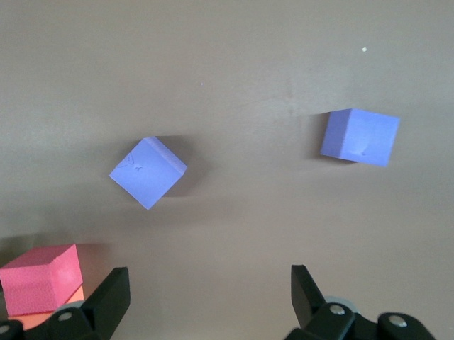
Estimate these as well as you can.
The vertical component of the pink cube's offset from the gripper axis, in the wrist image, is 0.09 m down.
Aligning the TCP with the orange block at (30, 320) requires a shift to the left.
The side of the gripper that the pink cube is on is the left.
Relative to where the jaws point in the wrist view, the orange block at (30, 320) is 0.14 m down.
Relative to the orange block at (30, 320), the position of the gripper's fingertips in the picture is higher.
